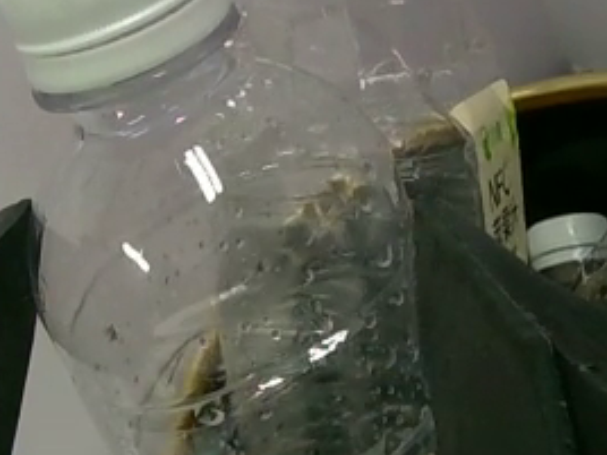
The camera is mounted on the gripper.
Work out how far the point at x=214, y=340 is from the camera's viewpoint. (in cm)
around 13.1 centimeters
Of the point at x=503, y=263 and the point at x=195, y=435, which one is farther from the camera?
the point at x=195, y=435
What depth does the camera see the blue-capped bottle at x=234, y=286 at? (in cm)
around 12.9 centimeters
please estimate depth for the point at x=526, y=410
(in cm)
around 9.2 centimeters
